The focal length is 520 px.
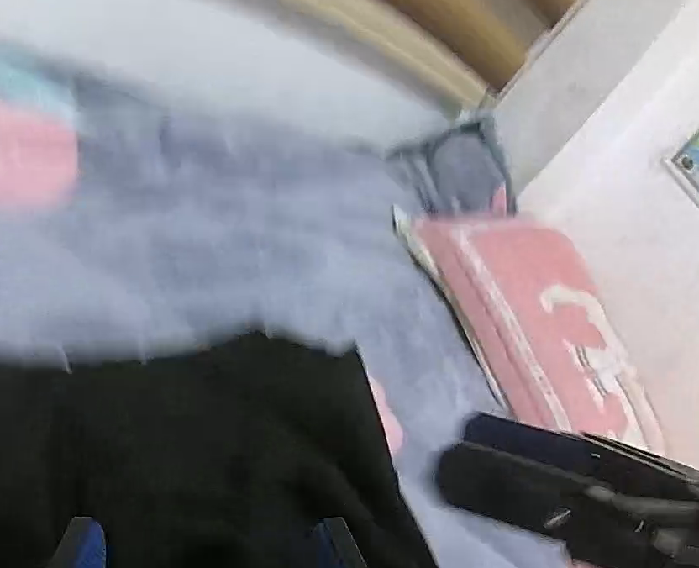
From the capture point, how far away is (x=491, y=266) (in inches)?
31.18

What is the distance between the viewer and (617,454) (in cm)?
18.8

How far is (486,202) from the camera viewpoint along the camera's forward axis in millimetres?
922

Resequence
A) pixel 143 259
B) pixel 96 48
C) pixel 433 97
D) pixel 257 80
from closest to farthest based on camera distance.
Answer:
pixel 143 259
pixel 96 48
pixel 257 80
pixel 433 97

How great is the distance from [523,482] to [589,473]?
0.075m

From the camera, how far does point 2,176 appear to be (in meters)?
0.391

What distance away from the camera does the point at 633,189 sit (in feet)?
3.069

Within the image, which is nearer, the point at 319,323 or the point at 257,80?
the point at 319,323

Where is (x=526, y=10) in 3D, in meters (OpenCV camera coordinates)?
(0.352, -0.508, 0.823)

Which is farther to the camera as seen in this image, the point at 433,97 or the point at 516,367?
the point at 433,97

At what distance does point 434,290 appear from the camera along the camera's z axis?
0.799 m

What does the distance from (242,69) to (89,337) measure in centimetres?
49.5

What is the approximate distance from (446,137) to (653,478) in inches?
34.28

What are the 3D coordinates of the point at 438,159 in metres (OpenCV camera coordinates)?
(0.175, -0.236, 0.953)

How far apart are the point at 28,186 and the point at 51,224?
0.170 feet

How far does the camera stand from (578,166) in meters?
0.943

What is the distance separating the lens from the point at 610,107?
0.865 m

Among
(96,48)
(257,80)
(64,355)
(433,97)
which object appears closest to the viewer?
(64,355)

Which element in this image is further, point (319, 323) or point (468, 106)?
point (468, 106)

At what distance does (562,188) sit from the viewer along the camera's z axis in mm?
967

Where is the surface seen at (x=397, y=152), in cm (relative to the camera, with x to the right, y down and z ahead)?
(10.0, -25.1, 97.0)

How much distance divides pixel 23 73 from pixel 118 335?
361 mm

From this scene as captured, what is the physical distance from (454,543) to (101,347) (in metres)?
0.390
